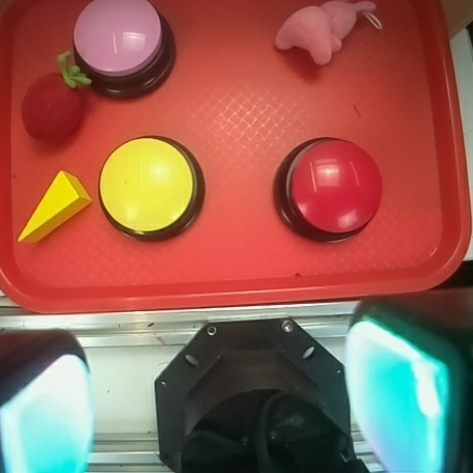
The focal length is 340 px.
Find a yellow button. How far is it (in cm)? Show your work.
Location: (149, 185)
Edges: (99, 189), (203, 189)
Span in pixels = 203 - 99 = 104 px
Real span ~ 8.2 cm
Distance = focal length * real span / span in pixels = 340 * 8.2 / 104 = 26.8 cm
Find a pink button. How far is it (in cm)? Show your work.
Location: (119, 36)
Edges: (74, 34), (161, 34)
Span in pixels = 161 - 74 = 87 px
Real span ~ 7.2 cm
Distance = focal length * real span / span in pixels = 340 * 7.2 / 87 = 28.1 cm
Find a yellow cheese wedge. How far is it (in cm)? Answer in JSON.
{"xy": [54, 206], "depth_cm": 27.1}
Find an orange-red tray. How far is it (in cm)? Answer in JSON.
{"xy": [230, 276], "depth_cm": 28.8}
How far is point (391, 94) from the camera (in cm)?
29.9
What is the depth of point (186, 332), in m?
0.284
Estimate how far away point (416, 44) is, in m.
0.302
